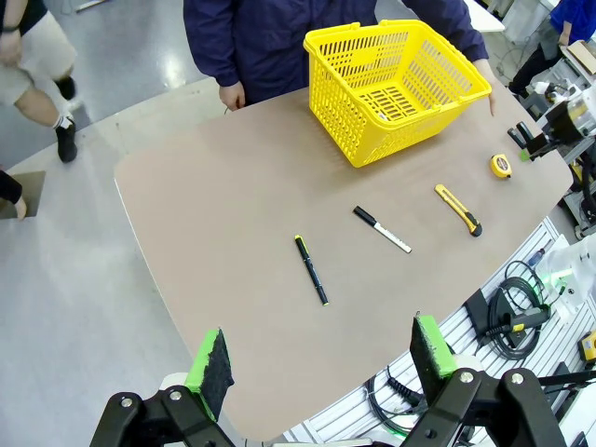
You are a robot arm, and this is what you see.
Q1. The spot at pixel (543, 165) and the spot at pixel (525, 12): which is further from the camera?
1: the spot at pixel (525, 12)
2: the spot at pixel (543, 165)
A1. 1

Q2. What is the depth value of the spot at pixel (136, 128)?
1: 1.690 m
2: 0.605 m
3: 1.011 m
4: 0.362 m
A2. 1

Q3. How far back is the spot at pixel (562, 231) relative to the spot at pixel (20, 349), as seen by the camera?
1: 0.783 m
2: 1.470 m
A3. 1

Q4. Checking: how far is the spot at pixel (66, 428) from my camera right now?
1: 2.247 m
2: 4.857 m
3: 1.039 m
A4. 3

